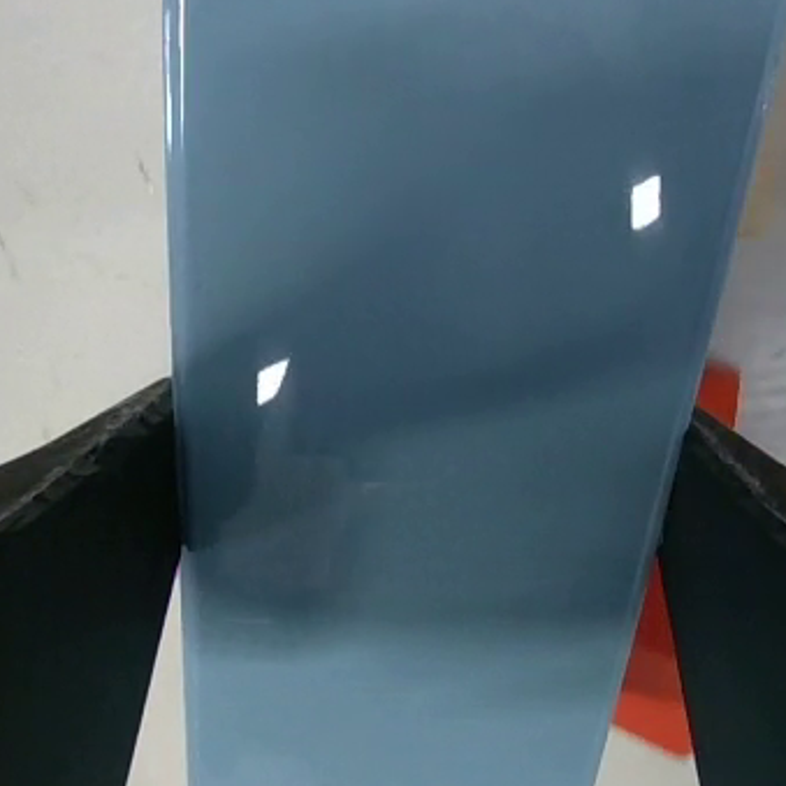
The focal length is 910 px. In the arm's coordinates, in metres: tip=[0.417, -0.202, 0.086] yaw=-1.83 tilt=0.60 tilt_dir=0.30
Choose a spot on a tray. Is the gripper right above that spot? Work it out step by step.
Tray: at (460, 207)
Going straight down, the gripper lands at: (422, 407)
Gap right in the picture ≈ 0.015 m
Gap up in the picture ≈ 0.041 m
Picture right, in the arm's axes = (cos(yaw), sin(yaw)) = (cos(-1.83), sin(-1.83)) = (-0.256, -0.967)
Picture up, in the arm's axes = (-sin(yaw), cos(yaw)) = (0.967, -0.256)
Move = gap right * picture right + gap up * picture up = 0.015 * (-0.256, -0.967) + 0.041 * (0.967, -0.256) = (0.036, -0.025) m
Goal = tip + move = (0.417, -0.202) + (0.036, -0.025) = (0.453, -0.227) m
Length of the move = sqrt(0.036^2 + (-0.025)^2) = 0.044 m
Lined up (within 0.02 m)? 0.044 >= 0.02, so no
